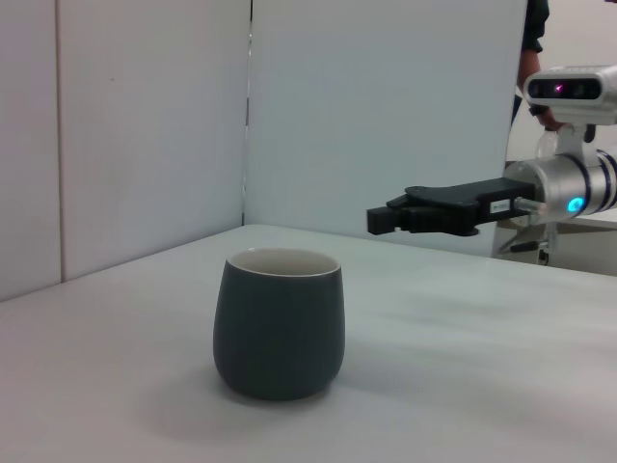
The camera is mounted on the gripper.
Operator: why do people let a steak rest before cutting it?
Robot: resting helps the meat hold on to its juices so less runs out when you slice it.
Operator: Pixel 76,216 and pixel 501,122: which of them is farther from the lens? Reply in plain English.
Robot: Pixel 501,122 is more distant.
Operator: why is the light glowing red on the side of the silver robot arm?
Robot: the light on the side of the arm is actually blue, not red.
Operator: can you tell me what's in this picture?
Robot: a dark rounded cup with a pale inside stands on a white surface, with a silver robot arm and its black gripper reaching in from the right and part of a person behind it.
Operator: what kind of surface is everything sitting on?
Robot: it's a plain, smooth white surface with white panels standing behind it.
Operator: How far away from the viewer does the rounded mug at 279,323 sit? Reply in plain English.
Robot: Somewhere near 0.38 meters.
